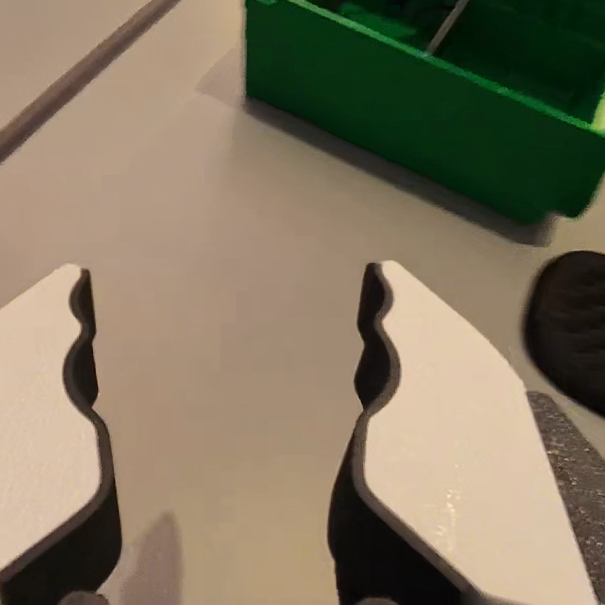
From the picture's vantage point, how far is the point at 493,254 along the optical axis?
1.468 ft

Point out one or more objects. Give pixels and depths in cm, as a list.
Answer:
- green bin (422, 98): 41.3 cm
- grey table (161, 185): 41.6 cm

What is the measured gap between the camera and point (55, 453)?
0.073m

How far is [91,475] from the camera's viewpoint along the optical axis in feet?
0.233

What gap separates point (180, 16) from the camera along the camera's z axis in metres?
0.531

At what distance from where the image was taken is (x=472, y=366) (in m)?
0.099

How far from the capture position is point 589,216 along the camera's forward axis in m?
0.491

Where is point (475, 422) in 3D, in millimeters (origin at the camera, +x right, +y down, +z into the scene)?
(25, 18, 87)

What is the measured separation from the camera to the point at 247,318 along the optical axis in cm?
37.3

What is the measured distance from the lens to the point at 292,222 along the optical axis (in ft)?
1.388
